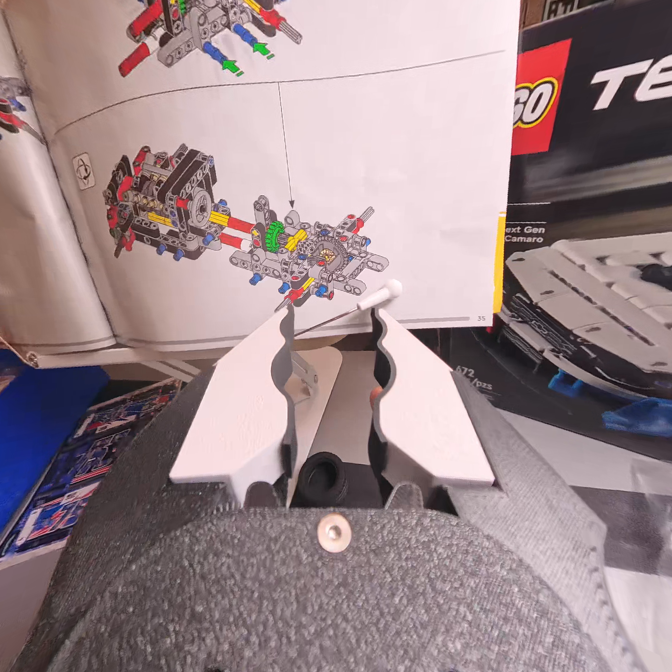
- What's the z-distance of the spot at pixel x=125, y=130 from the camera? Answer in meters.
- 0.139 meters
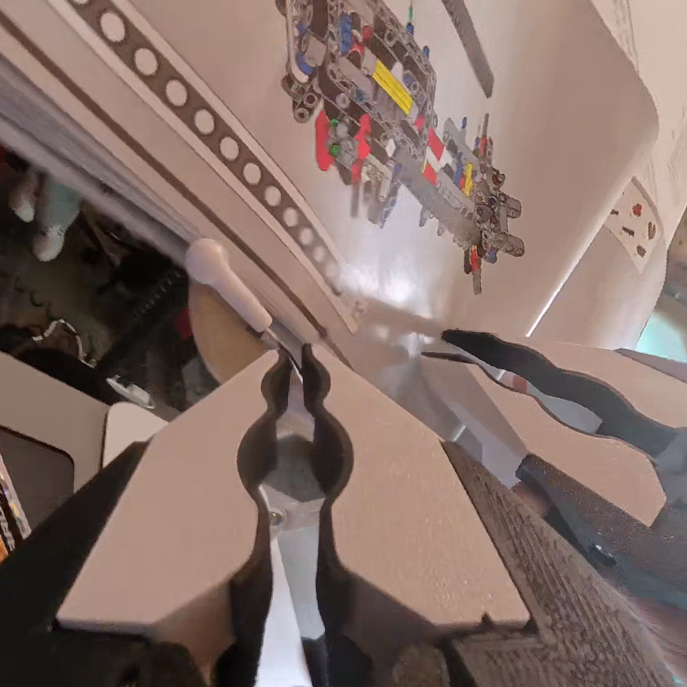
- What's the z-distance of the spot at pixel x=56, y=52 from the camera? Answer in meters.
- 0.112 meters
